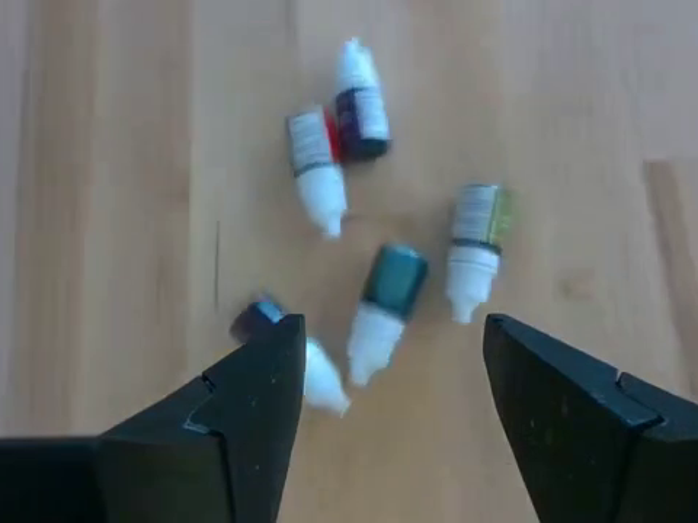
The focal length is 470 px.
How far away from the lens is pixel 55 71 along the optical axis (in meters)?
0.210

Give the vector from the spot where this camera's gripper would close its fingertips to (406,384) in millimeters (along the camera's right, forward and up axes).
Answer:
(7, 60, -25)

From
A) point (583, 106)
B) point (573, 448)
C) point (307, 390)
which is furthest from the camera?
point (583, 106)

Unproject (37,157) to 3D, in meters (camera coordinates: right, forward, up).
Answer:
(-0.132, 0.203, 0.044)

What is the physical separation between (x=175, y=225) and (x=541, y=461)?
0.157 metres

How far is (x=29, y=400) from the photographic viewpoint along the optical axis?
0.598ft

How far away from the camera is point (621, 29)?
18.6 centimetres

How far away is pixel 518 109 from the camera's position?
0.184 metres

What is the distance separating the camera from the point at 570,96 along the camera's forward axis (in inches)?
7.20

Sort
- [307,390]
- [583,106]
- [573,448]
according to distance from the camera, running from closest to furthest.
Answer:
[573,448], [307,390], [583,106]

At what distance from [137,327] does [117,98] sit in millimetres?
99

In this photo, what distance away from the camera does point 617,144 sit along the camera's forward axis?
0.581ft

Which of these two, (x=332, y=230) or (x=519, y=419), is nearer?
(x=519, y=419)

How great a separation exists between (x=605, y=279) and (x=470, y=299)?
2.10 inches

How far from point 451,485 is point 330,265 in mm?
88

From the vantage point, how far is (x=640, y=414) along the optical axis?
6.0 centimetres

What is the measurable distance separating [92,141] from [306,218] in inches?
3.90

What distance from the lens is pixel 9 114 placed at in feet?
0.684

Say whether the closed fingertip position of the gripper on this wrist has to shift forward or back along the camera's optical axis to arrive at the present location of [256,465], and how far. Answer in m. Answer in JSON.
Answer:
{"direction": "back", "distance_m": 0.038}

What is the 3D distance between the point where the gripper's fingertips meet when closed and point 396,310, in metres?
0.049

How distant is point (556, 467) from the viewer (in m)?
0.076

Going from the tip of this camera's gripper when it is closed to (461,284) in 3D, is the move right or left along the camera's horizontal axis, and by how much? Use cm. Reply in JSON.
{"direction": "right", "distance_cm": 2.4}

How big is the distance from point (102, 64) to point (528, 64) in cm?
18.1

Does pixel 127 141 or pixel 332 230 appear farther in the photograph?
pixel 127 141

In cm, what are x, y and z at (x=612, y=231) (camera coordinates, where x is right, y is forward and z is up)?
(9.7, 17.1, 1.1)

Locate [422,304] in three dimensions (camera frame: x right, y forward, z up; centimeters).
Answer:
(2.7, 17.3, -1.6)
